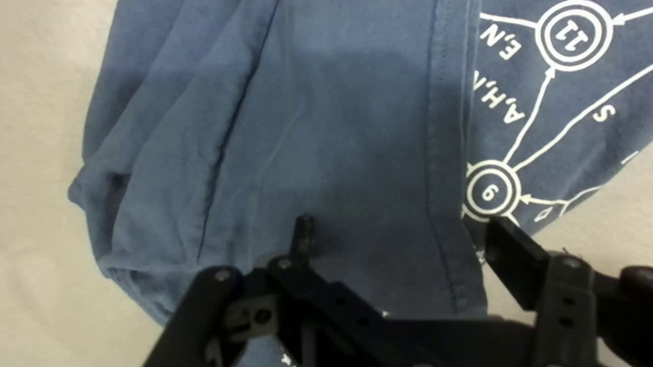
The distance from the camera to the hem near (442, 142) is 0.161 metres.
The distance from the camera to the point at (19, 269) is 0.284 metres.
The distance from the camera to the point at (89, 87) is 0.226 metres.
